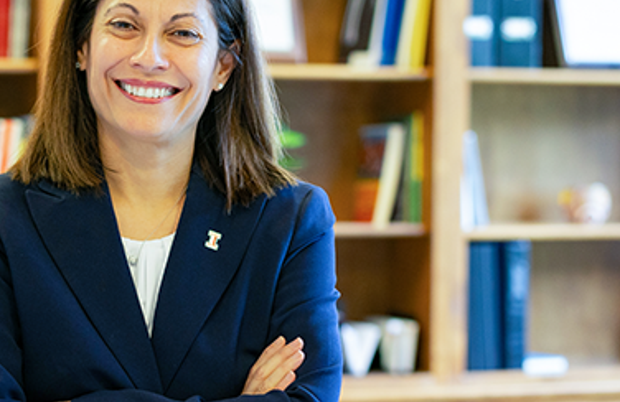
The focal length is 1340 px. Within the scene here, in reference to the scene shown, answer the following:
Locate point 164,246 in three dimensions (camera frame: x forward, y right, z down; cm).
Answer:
(156, -17, 5)

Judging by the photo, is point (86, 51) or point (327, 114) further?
point (327, 114)

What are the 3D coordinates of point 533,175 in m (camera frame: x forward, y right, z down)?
(4.02, 0.65, -0.07)

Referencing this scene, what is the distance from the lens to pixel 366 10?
364 centimetres

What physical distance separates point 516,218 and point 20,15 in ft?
5.17

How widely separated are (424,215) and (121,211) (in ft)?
6.84

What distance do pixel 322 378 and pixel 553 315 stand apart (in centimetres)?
258

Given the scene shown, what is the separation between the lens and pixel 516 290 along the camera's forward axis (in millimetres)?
3660

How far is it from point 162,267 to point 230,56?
281mm

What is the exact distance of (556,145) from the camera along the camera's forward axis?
4045 mm

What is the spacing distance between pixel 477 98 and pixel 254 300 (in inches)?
100

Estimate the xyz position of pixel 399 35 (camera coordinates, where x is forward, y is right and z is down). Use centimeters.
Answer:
(362, 23, -44)

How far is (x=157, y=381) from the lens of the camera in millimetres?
1468

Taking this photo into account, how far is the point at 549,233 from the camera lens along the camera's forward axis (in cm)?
368

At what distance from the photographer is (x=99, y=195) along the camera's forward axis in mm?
1550

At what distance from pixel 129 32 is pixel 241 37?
150mm

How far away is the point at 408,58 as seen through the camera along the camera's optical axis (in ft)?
11.9

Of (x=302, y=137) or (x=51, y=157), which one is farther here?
(x=302, y=137)

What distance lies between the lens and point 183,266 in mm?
1504

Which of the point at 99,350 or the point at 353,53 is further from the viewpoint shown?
the point at 353,53

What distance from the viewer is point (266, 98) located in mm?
1674
